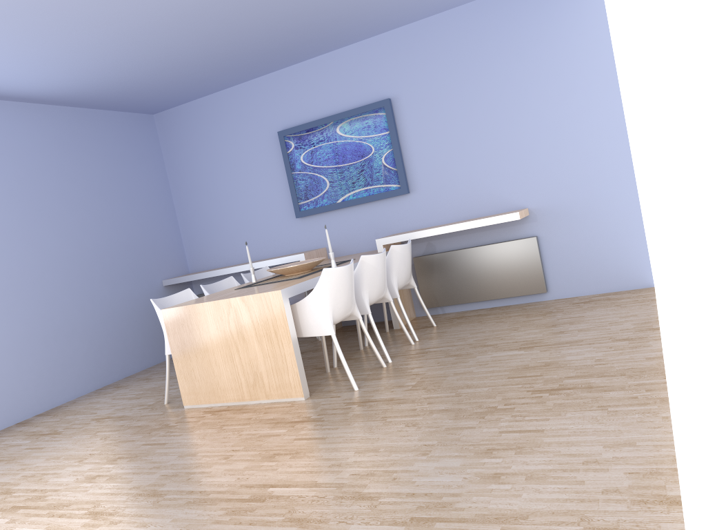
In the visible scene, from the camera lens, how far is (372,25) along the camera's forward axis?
541 cm

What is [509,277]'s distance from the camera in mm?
5475

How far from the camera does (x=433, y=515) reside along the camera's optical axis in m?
2.11

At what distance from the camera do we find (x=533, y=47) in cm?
517

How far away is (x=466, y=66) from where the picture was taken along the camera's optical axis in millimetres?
5431

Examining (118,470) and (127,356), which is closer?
(118,470)

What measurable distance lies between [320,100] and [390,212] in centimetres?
132

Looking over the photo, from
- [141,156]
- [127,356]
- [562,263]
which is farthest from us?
[141,156]

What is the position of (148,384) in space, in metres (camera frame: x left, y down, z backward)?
(1.83, 1.06, -5.47)

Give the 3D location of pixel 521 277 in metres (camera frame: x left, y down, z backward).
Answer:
(-1.50, 0.11, -5.43)

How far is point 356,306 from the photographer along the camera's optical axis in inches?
168

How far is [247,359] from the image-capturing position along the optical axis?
402 cm

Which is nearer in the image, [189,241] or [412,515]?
[412,515]

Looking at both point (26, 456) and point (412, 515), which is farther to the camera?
point (26, 456)

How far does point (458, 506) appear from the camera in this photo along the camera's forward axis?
213 centimetres

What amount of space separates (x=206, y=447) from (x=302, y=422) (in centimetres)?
54

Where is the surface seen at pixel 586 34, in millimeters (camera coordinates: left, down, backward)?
(-1905, -1883, -4991)

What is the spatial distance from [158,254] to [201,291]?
0.67m

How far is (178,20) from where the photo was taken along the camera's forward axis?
436cm

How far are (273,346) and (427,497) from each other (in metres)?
1.87

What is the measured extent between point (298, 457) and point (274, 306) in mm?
1177

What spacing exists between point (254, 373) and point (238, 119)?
341 cm

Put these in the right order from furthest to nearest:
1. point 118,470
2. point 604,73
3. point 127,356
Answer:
point 127,356 → point 604,73 → point 118,470
